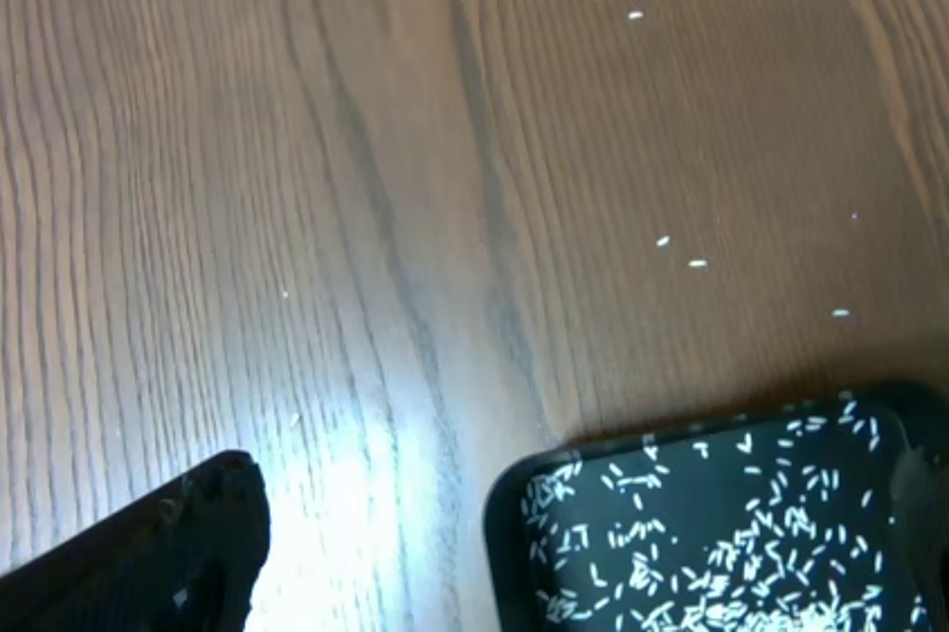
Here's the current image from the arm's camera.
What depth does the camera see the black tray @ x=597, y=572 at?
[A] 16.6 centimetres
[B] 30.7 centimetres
[B]
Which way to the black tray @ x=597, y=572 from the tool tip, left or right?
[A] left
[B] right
[B]
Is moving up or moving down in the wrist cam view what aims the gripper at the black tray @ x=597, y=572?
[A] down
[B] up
[A]
